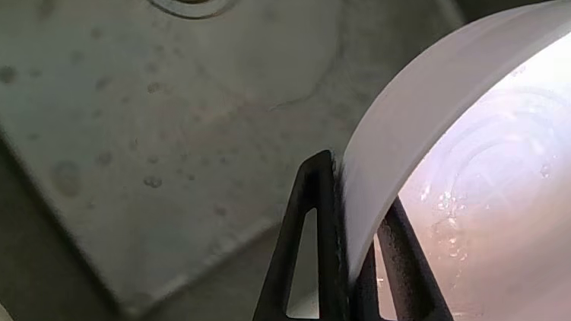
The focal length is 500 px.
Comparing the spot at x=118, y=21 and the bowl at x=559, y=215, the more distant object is the spot at x=118, y=21.
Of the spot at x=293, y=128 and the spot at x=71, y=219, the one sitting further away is the spot at x=293, y=128.
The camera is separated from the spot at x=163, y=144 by 48 cm.
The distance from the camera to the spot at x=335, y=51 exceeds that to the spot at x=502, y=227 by 36 cm.
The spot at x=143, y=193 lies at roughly 47 cm from the camera.
